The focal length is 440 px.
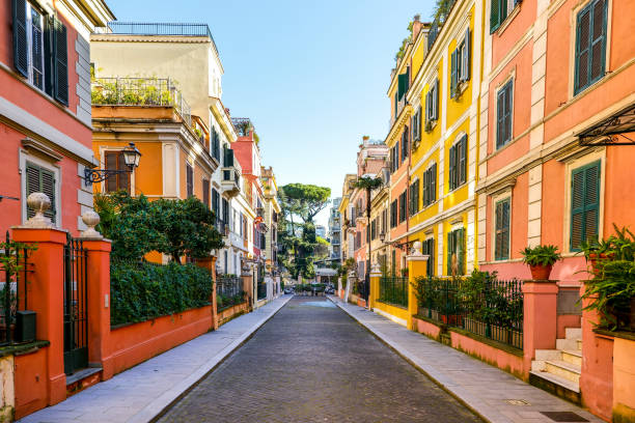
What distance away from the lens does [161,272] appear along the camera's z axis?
10.6 metres

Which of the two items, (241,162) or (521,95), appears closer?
(521,95)

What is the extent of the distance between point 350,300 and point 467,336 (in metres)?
25.6

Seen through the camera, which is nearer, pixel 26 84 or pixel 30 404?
pixel 30 404

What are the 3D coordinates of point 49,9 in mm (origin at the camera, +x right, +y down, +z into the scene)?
(-6091, -4583, 10070)

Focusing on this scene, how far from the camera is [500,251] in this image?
12438mm

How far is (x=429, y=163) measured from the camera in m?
19.3

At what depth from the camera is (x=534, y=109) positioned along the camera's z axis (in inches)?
419

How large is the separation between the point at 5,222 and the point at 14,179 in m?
0.88

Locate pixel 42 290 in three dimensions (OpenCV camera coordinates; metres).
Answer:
(-3.68, 1.06, 5.93)

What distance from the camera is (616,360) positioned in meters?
5.36

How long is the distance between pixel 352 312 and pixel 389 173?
1004 centimetres

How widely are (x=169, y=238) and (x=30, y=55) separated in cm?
699

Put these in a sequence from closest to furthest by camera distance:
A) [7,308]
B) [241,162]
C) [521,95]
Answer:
1. [7,308]
2. [521,95]
3. [241,162]

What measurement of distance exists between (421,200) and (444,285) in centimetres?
900

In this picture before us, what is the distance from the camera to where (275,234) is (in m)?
60.3

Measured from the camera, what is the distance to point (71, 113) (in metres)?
11.1

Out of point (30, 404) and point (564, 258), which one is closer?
point (30, 404)

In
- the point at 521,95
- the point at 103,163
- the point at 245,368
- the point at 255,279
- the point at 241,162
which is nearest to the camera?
the point at 245,368

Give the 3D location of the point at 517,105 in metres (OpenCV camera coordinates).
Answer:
(5.26, -2.80, 11.67)

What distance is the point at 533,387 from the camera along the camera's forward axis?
7.14 metres

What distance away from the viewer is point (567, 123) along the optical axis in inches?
367

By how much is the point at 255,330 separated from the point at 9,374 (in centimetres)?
1066
